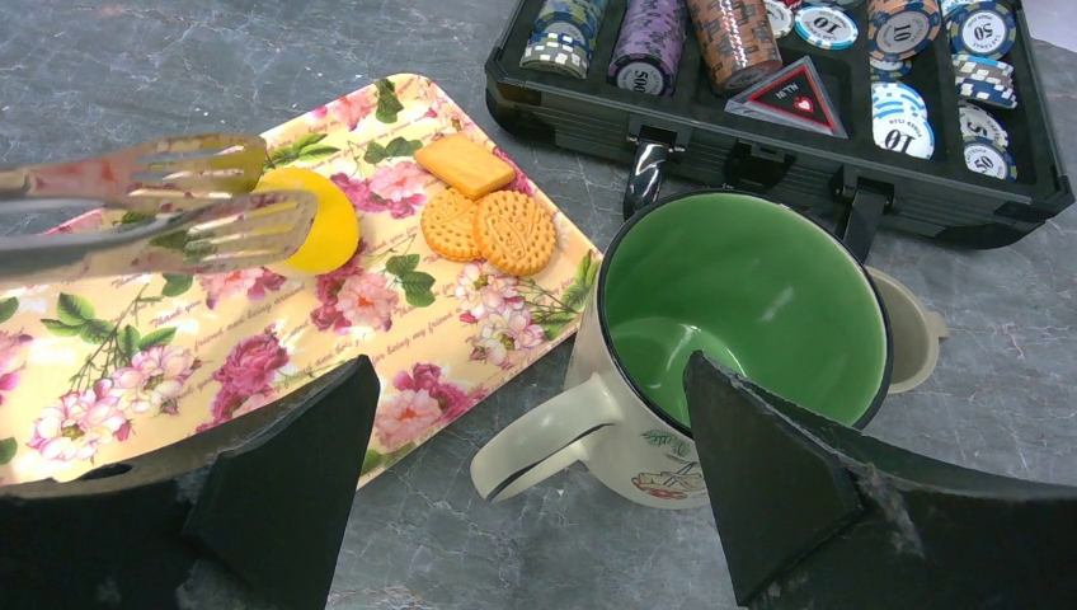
(1) To tow the green-lined mug toward the nearer side edge of the picture, do you pull it left?
1) no
2) yes
Solution: 1)
(2) If a cloth is pulled across the picture starting from the left edge, which gets covered first: the green-lined mug or the yellow biscuit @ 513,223?
1) the green-lined mug
2) the yellow biscuit
Solution: 2)
(3) Assuming x increases rightward, does the tray @ 144,356 have a smaller x-coordinate than the image's centre pixel?
1) yes
2) no
Solution: 1)
